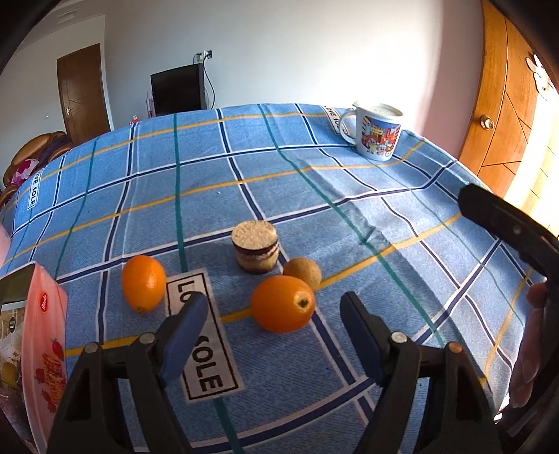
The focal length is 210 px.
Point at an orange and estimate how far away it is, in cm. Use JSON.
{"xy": [283, 303], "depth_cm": 10.8}
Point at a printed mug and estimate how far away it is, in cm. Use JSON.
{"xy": [377, 131], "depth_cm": 29.5}
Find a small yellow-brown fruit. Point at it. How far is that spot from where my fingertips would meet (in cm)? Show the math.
Where the fingertips would meet: pixel (273, 294), depth: about 13.1 cm
Small yellow-brown fruit: pixel (303, 271), depth: about 13.7 cm
Forward = object depth - fingertip depth = 13.7 - 13.1 = 0.6 cm
Right of the fingertips: about 2.0 cm
Down from the fingertips: about -1.3 cm
Straight-line distance = sqrt(forward^2 + right^2 + down^2) = sqrt(0.6^2 + 2.0^2 + (-1.3)^2) = 2.5 cm
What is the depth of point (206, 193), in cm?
22.8
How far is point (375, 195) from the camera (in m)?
0.24
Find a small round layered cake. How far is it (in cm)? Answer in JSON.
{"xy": [255, 250], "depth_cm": 14.0}
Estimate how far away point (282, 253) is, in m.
0.18
